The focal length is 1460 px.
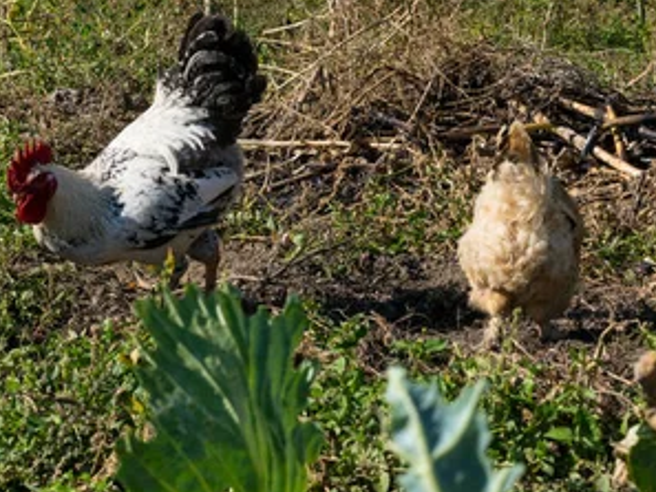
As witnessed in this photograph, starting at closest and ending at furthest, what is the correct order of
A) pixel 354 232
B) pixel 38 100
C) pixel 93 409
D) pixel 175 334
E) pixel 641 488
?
pixel 175 334 → pixel 641 488 → pixel 93 409 → pixel 354 232 → pixel 38 100

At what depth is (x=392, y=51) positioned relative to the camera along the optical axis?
780cm

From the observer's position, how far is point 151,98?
9132mm

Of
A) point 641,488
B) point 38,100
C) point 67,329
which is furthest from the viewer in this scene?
point 38,100

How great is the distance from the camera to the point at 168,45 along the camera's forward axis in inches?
391

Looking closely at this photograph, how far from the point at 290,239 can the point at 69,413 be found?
93.1 inches

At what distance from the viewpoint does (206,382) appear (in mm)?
1778

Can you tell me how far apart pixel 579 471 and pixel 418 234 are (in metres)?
2.70

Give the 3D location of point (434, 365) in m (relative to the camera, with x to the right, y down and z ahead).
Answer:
(0.37, 0.42, 5.16)

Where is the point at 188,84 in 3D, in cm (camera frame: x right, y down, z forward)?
(-63, -73, 665)

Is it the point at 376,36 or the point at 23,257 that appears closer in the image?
the point at 23,257

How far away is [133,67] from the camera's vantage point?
31.2 ft

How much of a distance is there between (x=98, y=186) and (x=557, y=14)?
638 cm

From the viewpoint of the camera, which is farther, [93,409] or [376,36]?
[376,36]

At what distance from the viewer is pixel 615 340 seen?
5419 mm

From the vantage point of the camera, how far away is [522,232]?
211 inches

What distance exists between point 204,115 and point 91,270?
2.84 ft

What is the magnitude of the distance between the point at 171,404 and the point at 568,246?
3823mm

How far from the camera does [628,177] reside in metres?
7.00

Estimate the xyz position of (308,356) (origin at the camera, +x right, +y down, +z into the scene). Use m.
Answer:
(-0.07, 0.37, 4.92)

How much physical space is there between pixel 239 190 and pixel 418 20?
1912 millimetres

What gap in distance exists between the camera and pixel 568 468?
4227 millimetres

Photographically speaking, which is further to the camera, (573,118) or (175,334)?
(573,118)
